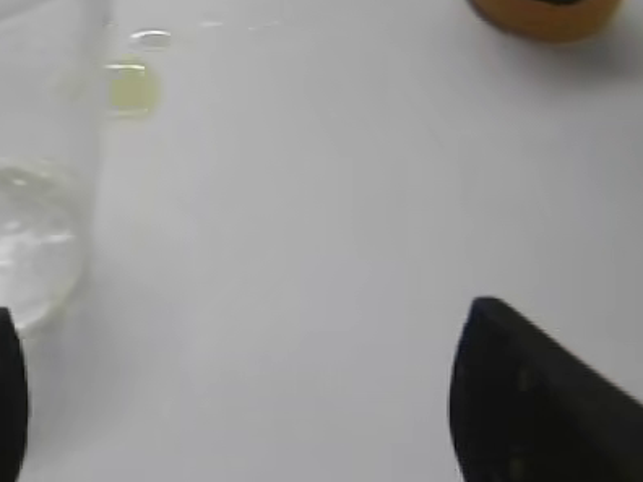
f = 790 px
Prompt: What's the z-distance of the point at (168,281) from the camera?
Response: About 0.183m

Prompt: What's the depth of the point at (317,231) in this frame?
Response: About 0.198m

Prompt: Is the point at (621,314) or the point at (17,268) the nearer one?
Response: The point at (17,268)

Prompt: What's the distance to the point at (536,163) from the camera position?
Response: About 0.221m

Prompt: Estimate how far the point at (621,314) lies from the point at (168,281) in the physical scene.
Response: About 0.105m

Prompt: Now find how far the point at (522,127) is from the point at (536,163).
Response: About 0.014m

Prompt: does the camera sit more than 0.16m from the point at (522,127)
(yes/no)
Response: Yes

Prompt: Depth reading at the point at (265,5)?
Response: About 0.253m

